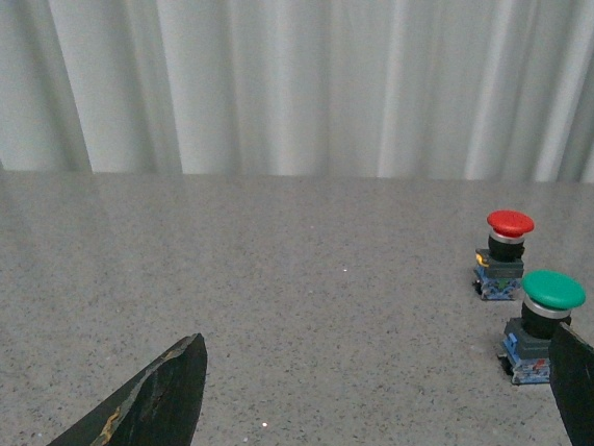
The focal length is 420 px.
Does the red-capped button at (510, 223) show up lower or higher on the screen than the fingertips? Higher
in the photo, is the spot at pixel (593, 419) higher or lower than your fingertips Lower
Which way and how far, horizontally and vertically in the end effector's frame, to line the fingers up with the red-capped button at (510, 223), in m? 0.138 metres to the right, then 0.081 metres down
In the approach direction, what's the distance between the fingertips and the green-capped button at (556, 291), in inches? 5.1 inches
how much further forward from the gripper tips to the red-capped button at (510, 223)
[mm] 232 millimetres
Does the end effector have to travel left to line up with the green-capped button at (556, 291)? Nope
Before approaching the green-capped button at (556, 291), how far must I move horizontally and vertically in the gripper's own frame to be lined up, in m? 0.127 metres to the right, then 0.078 metres down
